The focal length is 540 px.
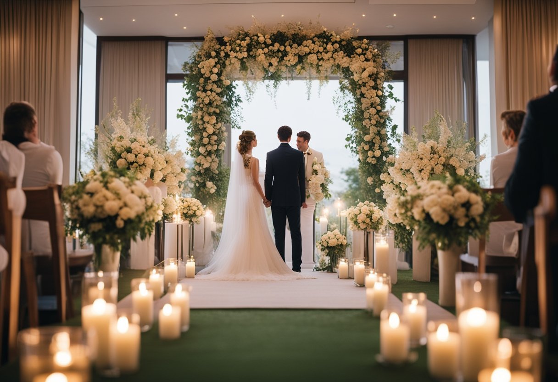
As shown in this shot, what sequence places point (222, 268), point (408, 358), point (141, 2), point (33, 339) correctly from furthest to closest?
1. point (141, 2)
2. point (222, 268)
3. point (408, 358)
4. point (33, 339)

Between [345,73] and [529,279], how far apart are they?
5.68 m

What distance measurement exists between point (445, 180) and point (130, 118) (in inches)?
199

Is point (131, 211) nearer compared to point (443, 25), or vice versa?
point (131, 211)

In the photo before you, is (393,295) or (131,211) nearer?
(131,211)

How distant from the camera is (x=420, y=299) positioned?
9.51 feet

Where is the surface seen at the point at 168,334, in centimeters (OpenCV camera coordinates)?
(-64, 82, 309)

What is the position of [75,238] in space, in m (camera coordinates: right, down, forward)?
(-1.90, 0.44, 5.02)

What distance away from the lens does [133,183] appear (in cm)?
412

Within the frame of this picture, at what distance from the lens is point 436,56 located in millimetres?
9445

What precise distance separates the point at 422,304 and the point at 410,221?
5.35ft

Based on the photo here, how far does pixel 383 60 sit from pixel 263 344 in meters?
6.65

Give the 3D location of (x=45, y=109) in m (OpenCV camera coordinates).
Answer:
(-3.42, -1.19, 7.90)

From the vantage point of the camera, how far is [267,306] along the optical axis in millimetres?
4285

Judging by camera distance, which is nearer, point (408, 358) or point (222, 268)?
point (408, 358)

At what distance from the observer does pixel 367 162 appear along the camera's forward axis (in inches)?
334

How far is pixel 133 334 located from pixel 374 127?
21.5ft

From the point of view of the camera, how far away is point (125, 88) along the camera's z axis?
9562 mm

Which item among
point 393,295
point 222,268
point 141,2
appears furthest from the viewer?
point 141,2

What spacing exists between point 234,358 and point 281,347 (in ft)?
1.14

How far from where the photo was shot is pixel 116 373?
2.43 meters

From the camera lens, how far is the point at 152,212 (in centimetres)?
422

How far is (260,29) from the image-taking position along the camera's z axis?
27.6ft
